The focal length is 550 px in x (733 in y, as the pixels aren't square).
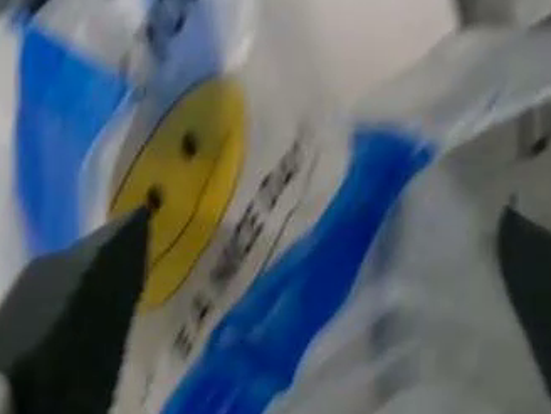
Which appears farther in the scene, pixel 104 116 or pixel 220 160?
pixel 220 160

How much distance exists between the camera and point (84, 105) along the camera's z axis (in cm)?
25.5

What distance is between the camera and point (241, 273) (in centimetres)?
45.7

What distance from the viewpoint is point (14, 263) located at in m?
0.331

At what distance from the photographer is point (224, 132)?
42.5cm

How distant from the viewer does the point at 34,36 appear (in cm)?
26.4

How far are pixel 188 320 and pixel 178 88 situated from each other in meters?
0.137

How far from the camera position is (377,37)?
0.660m

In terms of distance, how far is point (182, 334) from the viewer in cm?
42.8

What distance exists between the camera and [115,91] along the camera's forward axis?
25.6 cm

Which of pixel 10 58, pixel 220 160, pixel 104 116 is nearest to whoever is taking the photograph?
pixel 104 116

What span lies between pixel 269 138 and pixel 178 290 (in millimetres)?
123

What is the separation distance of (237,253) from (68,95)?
21.7 centimetres

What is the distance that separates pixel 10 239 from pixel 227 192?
0.166m

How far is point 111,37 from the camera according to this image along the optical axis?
13.86 inches

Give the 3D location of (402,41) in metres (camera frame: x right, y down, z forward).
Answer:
(0.163, -0.159, 0.706)

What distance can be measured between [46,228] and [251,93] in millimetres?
205

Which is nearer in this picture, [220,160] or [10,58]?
[10,58]

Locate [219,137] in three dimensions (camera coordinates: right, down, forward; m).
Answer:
(-0.044, -0.040, 0.423)

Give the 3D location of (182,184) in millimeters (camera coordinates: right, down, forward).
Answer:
(-69, -12, 402)

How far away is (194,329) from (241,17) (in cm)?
18.9

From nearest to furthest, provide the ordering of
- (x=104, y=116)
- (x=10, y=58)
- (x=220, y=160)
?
(x=104, y=116) < (x=10, y=58) < (x=220, y=160)
